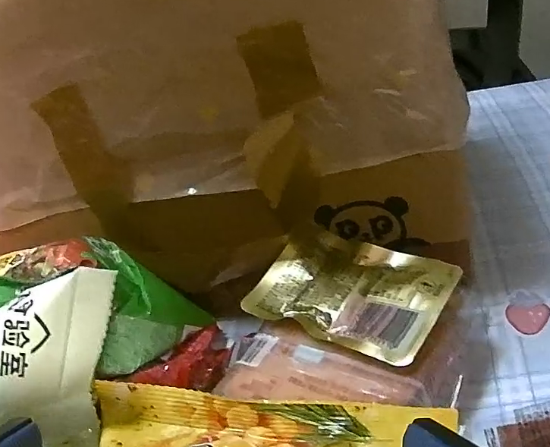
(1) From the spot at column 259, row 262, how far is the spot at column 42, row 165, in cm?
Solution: Approximately 12.0 centimetres.
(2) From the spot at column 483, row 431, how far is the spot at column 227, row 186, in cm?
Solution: Approximately 15.2 centimetres.
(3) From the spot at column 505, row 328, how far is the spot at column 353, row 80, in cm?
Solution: Approximately 13.4 centimetres.
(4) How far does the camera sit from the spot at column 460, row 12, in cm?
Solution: Approximately 119.7 centimetres.
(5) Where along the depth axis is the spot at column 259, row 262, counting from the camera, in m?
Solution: Approximately 0.267 metres.
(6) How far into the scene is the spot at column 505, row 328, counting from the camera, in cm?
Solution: Approximately 25.0 centimetres.
